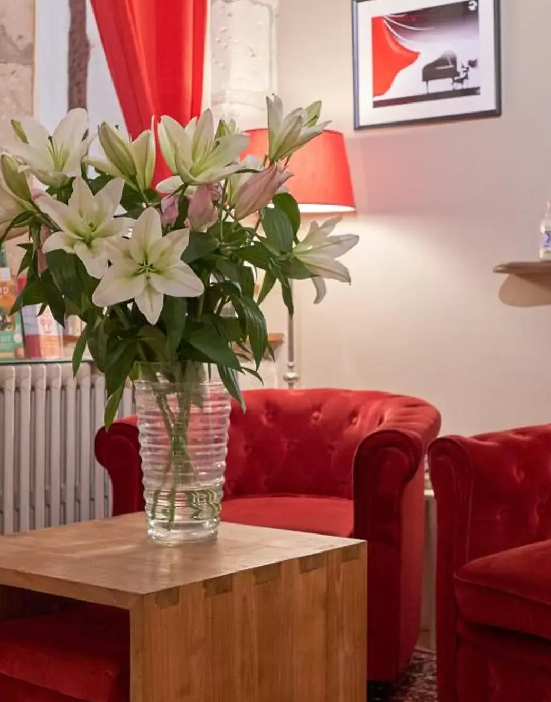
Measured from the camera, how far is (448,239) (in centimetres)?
452

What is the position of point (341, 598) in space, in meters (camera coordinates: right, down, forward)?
(0.13, 0.50, 2.53)

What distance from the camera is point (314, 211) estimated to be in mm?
4669

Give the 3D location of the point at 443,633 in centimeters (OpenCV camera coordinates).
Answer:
(43, 72, 317)

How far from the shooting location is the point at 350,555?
255cm

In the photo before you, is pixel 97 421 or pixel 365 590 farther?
pixel 97 421

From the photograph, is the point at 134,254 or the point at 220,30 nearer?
the point at 134,254

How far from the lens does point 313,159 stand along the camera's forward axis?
14.8ft

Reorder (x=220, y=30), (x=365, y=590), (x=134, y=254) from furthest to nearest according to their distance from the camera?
(x=220, y=30) > (x=365, y=590) > (x=134, y=254)

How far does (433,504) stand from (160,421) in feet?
6.37

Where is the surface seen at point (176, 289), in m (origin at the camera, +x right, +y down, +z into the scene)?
(-0.17, -0.10, 2.14)

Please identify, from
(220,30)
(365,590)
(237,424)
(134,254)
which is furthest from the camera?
(220,30)

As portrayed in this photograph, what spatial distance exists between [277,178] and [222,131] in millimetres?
140

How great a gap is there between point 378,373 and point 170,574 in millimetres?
2577

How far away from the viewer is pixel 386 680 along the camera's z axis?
11.3 ft

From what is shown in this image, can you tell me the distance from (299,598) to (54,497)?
1872 millimetres

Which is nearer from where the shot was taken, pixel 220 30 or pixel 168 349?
pixel 168 349

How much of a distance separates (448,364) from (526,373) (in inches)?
12.8

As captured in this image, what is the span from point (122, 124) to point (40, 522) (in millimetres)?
1406

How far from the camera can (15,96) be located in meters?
4.10

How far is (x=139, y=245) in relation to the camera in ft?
7.06

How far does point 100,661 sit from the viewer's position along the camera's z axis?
2.24 metres

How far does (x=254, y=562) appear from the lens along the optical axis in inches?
92.5
